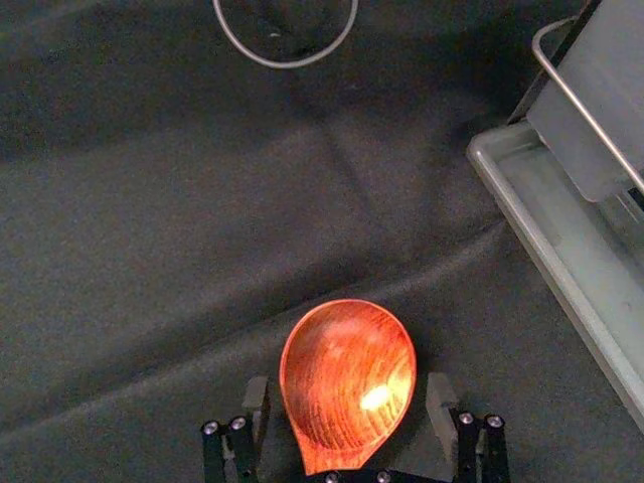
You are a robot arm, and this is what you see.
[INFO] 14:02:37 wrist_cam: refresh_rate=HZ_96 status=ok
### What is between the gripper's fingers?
The rounded end of a reddish wooden spoon is between the fingers, though they don't appear to be closed on it.

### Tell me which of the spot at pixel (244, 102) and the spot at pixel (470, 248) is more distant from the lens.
spot at pixel (244, 102)

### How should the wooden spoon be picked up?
Grip it gently but firmly so that the smooth wood doesn't slip or get scratched.

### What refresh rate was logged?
The logged refresh rate is HZ_96.

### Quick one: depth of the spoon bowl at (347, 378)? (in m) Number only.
0.187

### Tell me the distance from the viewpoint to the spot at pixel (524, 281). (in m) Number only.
0.220

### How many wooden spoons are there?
There is one wooden spoon.

